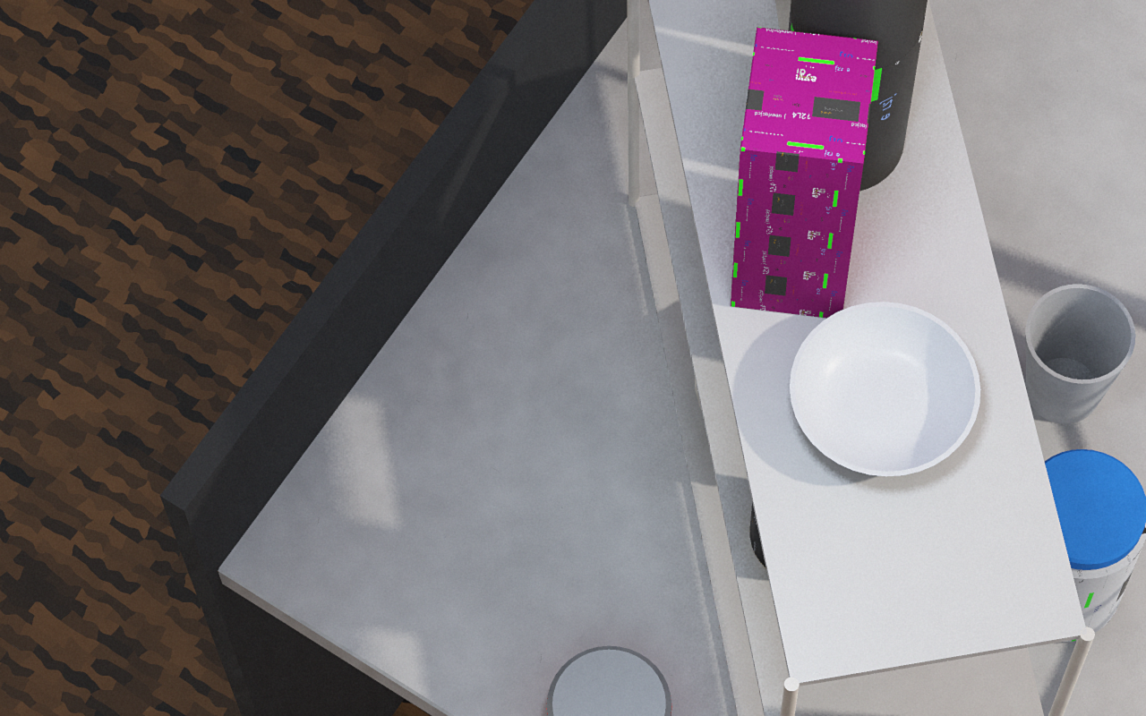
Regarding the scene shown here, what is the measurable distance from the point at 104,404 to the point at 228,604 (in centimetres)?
77.3

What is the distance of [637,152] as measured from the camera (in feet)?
7.481

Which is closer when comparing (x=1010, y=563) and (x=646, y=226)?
(x=1010, y=563)

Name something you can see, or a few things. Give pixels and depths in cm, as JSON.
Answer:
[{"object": "cup", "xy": [1075, 350], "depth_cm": 228.5}]

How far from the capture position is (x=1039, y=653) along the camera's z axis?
2.210m

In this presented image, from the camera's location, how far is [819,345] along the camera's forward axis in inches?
73.54

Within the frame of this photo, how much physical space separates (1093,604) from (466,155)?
0.537 meters

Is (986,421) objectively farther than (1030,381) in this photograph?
No

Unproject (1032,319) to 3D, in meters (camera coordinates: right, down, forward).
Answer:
(0.319, -0.027, 2.211)

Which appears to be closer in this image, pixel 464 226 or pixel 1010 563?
pixel 1010 563

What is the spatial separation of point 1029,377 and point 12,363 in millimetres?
1188

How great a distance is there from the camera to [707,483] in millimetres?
2259

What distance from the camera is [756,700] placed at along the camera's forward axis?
2193mm

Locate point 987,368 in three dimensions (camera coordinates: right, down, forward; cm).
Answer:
(24.4, 0.6, 187.9)

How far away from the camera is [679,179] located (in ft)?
7.042

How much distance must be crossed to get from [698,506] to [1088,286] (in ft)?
1.024

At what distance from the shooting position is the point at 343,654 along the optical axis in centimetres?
223.4

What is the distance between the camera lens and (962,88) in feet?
7.850
